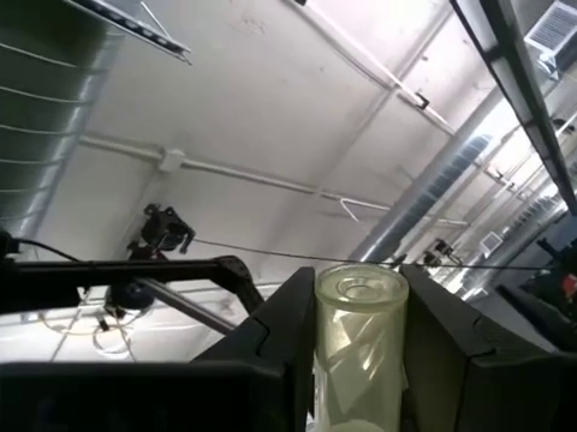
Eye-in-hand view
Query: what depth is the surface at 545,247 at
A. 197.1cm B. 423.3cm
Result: B
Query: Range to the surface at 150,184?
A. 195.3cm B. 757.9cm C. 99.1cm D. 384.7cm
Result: A
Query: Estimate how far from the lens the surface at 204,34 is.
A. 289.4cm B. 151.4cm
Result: B
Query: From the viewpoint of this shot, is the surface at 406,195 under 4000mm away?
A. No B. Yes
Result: B
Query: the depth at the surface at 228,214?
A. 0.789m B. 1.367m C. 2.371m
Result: C
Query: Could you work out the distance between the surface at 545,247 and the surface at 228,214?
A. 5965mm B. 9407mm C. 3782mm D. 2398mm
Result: C
